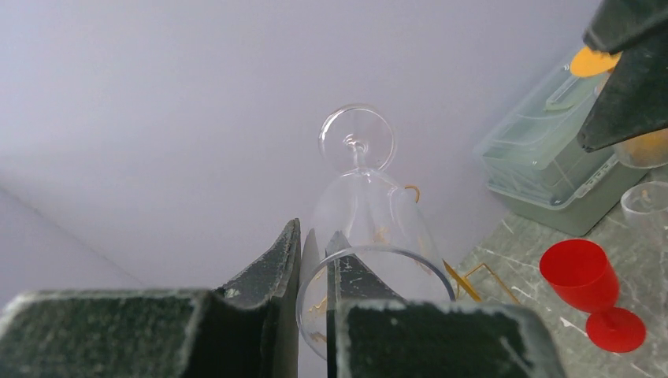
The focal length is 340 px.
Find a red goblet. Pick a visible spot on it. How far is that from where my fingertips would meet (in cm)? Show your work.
Where the fingertips would meet: pixel (319, 231), depth ≈ 14.9 cm
Red goblet: pixel (576, 268), depth ≈ 50.4 cm
Forward = object depth − fingertip depth = 50.4 − 14.9 = 35.5 cm
Right of the fingertips ≈ 37.0 cm
Down from the fingertips ≈ 9.8 cm
Distance = √(forward² + right² + down²) = √(35.5² + 37.0² + 9.8²) = 52.2 cm
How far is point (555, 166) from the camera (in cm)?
60.2
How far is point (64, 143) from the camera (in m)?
0.601
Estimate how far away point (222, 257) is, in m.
0.718
